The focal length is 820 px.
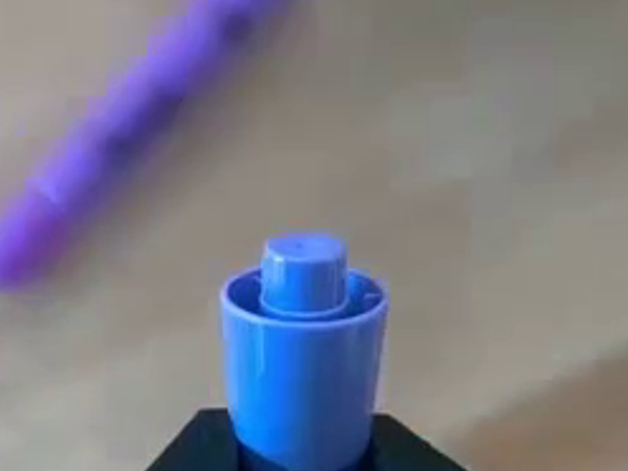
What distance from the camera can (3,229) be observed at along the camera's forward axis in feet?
0.715

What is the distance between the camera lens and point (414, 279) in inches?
9.79

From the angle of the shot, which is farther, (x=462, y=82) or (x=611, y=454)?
(x=611, y=454)

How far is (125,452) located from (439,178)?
0.123m

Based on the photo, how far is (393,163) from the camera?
244 mm

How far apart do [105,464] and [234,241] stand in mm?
77

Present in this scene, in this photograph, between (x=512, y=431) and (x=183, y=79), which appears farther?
(x=512, y=431)

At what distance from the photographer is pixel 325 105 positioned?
23.8cm

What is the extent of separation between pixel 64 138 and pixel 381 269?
98mm

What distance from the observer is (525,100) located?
0.250m

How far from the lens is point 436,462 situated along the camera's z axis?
90 millimetres

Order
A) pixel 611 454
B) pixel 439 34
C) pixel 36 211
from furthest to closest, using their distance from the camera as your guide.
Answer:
pixel 611 454, pixel 439 34, pixel 36 211

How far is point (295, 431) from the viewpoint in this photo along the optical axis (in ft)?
0.284

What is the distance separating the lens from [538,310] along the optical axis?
0.846ft

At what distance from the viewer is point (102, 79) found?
224 mm

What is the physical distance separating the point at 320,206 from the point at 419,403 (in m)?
0.069

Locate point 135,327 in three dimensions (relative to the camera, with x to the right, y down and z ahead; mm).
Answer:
(-52, 27, 233)

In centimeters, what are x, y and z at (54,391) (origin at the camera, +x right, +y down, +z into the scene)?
(-7.6, 4.5, 22.9)

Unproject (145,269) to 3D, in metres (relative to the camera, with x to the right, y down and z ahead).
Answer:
(-0.049, 0.010, 0.232)

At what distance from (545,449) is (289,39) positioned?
14.9 cm

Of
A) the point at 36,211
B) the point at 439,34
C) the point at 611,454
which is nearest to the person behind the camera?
the point at 36,211

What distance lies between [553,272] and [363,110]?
0.077 meters
